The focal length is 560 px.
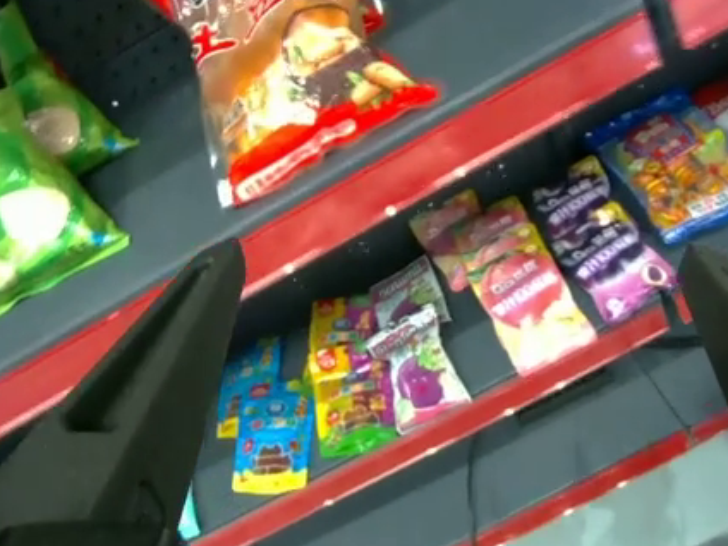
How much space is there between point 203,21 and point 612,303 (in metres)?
0.547

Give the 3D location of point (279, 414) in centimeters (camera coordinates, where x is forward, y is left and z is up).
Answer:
(82.2, 11.9, -20.3)

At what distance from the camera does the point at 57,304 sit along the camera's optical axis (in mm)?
498

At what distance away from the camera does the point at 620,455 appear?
950 millimetres

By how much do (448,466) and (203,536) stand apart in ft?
1.510

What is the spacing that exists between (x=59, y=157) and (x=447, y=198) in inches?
19.75

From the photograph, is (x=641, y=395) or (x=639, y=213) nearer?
(x=639, y=213)

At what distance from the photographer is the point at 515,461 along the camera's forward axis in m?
1.019

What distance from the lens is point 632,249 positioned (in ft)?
2.335

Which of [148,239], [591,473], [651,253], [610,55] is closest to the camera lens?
[610,55]

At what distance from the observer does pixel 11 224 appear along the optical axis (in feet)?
1.624

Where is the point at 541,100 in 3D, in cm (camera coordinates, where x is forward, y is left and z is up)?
(39.7, -12.7, 12.3)

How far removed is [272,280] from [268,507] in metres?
0.477

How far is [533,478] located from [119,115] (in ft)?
2.810

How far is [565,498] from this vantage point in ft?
3.160

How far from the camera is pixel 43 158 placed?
0.513m

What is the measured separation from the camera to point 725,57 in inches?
31.69

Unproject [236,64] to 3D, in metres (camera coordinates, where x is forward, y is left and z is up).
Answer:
(0.446, 0.096, 0.158)

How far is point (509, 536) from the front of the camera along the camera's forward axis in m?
0.985

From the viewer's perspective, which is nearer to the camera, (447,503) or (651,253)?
(651,253)

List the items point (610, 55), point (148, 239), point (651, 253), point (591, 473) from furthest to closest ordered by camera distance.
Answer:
point (591, 473)
point (651, 253)
point (148, 239)
point (610, 55)

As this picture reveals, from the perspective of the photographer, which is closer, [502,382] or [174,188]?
[174,188]

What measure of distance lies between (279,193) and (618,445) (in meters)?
0.821
